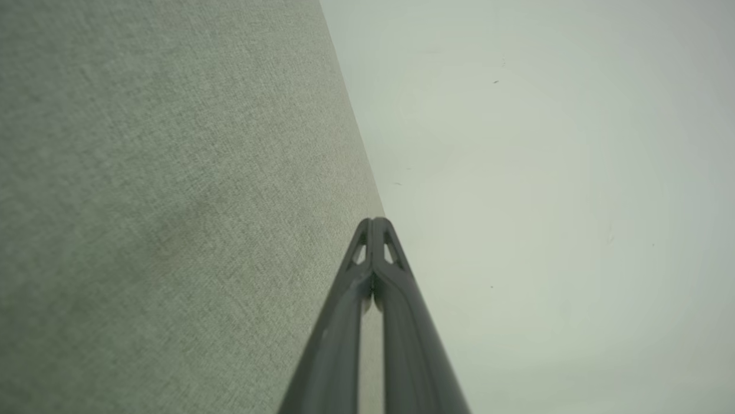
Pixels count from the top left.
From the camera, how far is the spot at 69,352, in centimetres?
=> 8.2
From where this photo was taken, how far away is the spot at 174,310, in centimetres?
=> 11.6
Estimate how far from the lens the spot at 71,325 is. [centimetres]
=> 8.3
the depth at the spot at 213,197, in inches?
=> 5.5
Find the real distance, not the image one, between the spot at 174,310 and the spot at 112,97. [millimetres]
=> 84
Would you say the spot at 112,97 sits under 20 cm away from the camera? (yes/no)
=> Yes
